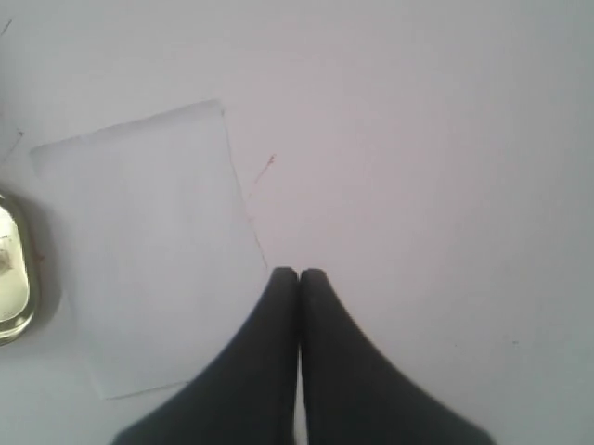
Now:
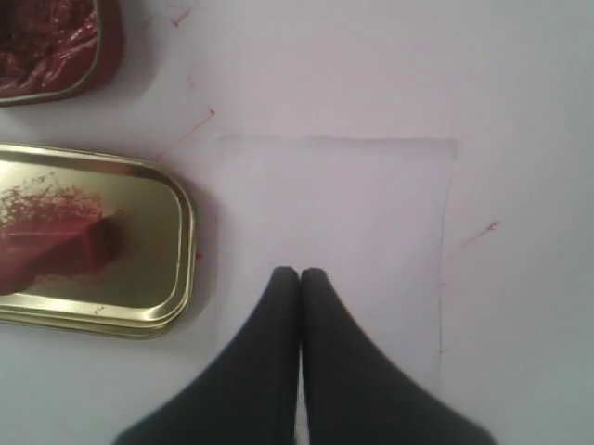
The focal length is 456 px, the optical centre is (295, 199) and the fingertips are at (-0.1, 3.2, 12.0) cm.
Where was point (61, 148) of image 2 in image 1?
out of view
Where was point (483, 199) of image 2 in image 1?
[256, 141]
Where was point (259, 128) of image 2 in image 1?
[62, 135]
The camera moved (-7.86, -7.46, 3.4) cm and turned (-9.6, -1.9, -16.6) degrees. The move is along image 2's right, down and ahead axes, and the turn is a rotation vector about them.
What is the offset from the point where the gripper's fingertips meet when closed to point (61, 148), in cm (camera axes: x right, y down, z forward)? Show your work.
Same point in image 1: out of view, so can't triangulate
Estimated depth ≈ 21.1 cm
Right of the camera = (x − centre x) × depth ÷ focal length = (61 − 295) × 21.1 ÷ 456 = -10.8 cm
Down from the camera = (y − centre y) × depth ÷ focal length = (148 − 199) × 21.1 ÷ 456 = -2.4 cm
From the fingertips = (right, down, depth) − fingertips = (-10.8, -2.4, 21.1) − (-0.1, 3.2, 12.0) = (-10.7, -5.6, 9.1) cm
Is that point where the fingertips would close? no
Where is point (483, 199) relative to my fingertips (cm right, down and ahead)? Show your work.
Same point in image 1: (256, 141)
Lens distortion: small
With the camera's turn undone = (256, 141) rotated by (9.6, 1.9, 16.6) degrees = (300, 55)
Shift in x = 300 − 483 = -183 px
Pixels from centre = 300 − 295 = 5 px
Depth = (focal length × move right − pixels from centre × move ahead) ÷ shift = (456 × (-7.86) − 5 × 3.4) ÷ (-183) = (-3584.16 − 17) ÷ (-183) = -3601.16 ÷ (-183) = 19.7 cm
Right of the camera = (x − centre x) × depth ÷ focal length = (483 − 295) × 19.7 ÷ 456 = 8.1 cm
Down from the camera = (y − centre y) × depth ÷ focal length = (199 − 199) × 19.7 ÷ 456 = 0.0 cm
From the fingertips = (right, down, depth) − fingertips = (8.1, 0.0, 19.7) − (-0.1, 3.2, 12.0) = (8.2, -3.2, 7.7) cm
Is that point where the fingertips would close? no
